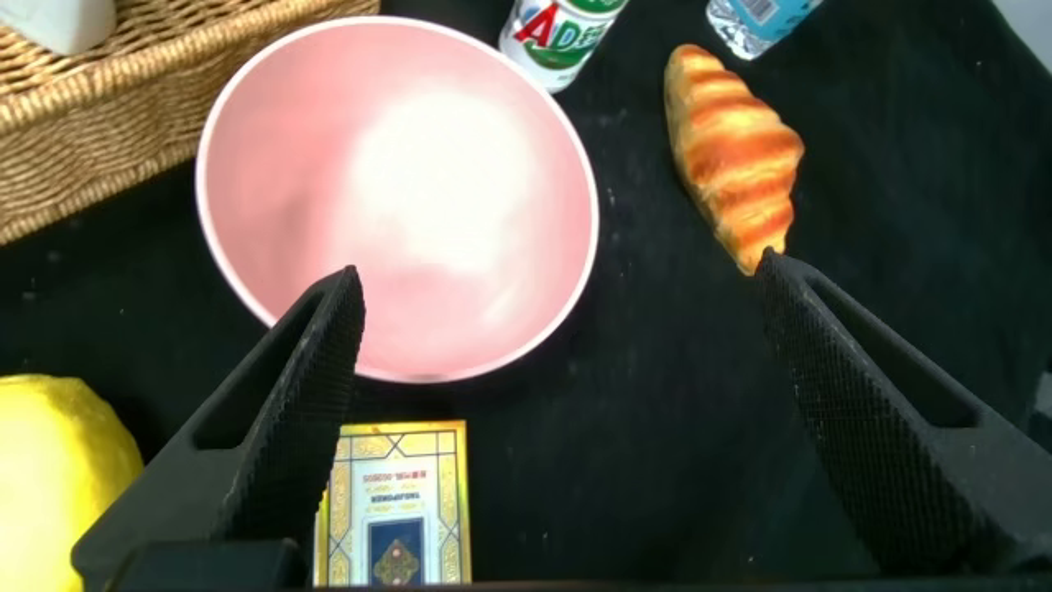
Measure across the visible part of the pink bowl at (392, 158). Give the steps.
Actual span: about 14.8 cm
Edge pixels: (217, 100), (580, 292)
Span in pixels = sqrt((580 - 217)^2 + (292 - 100)^2) = 411 px
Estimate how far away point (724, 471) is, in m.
0.285
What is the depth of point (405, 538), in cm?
21.0
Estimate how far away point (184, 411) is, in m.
0.210
